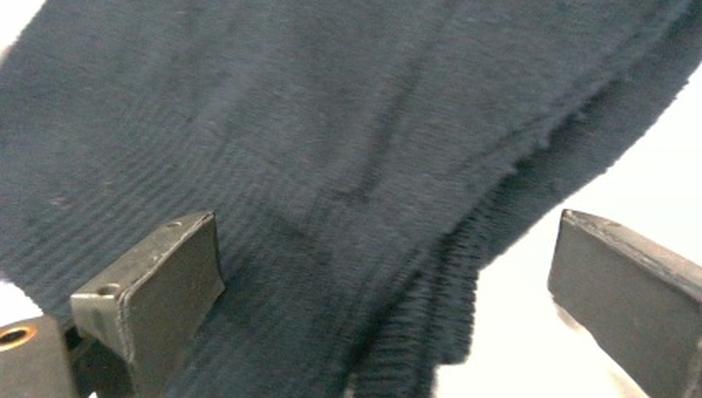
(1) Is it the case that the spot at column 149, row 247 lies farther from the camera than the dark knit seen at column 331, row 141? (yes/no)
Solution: no
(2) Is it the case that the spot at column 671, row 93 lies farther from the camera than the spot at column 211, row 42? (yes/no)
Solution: no
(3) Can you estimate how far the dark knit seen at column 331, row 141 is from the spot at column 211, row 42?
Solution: 77 mm
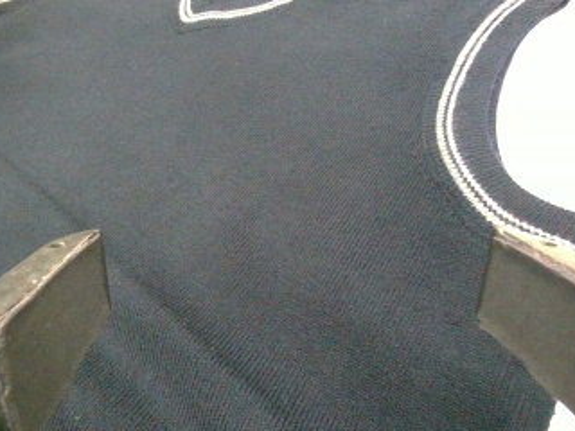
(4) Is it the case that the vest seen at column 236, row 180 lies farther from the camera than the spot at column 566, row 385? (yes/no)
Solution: yes
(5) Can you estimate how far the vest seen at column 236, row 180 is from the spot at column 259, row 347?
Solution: 83 mm
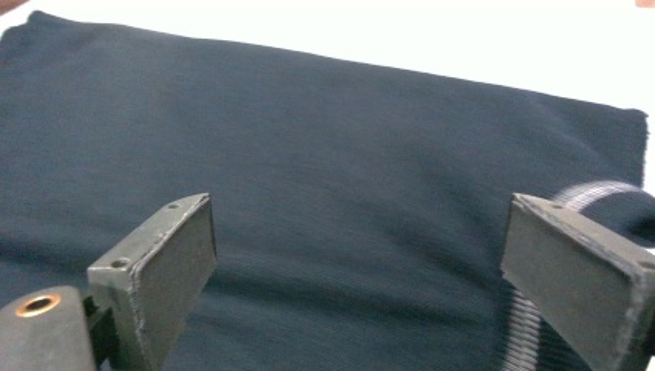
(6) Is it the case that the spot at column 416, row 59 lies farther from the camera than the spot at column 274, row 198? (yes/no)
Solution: yes
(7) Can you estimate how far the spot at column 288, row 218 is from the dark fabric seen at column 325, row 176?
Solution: 35 mm
